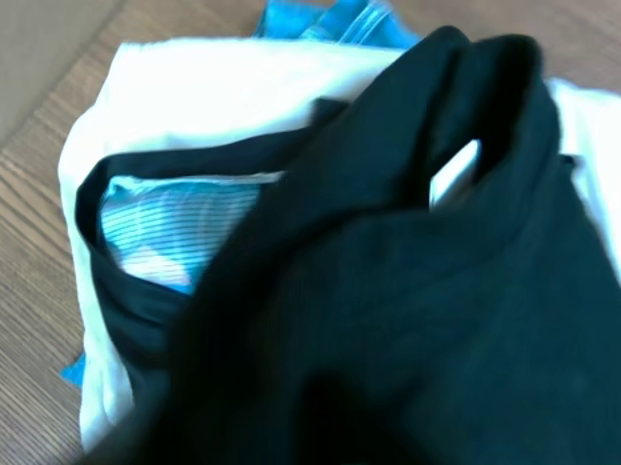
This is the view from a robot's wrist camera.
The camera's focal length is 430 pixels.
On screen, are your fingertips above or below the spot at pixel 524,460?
above
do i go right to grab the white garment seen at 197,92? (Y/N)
N
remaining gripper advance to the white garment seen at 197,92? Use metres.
~0.146 metres
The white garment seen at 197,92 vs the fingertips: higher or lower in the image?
higher
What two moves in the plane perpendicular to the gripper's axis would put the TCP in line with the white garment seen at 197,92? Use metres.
left by 0.028 metres, then up by 0.045 metres
